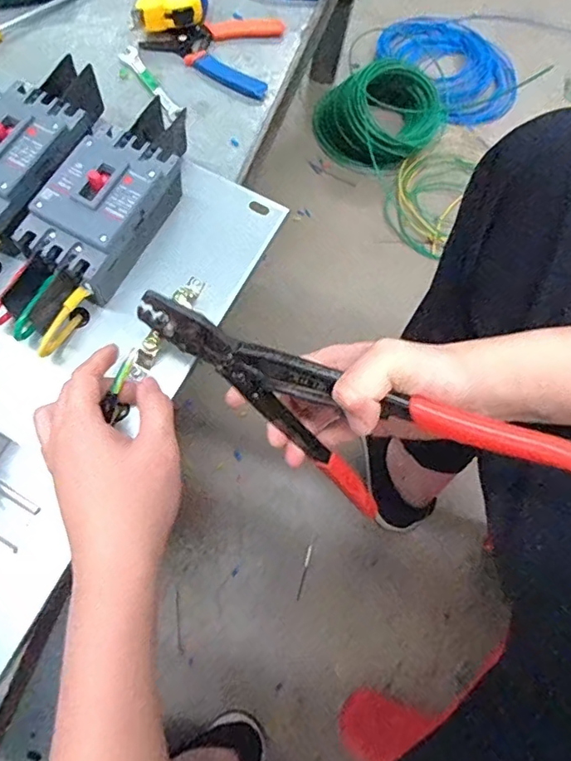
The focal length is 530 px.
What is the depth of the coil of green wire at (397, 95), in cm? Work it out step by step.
Endpoints: (326, 155), (430, 77)
Actual size ≈ 24.6 cm
Size in pixels = √((430 − 326)² + (155 − 77)²) = 130 px
Distance = focal length × actual size ÷ size in pixels = 530 × 24.6 ÷ 130 = 100.3 cm
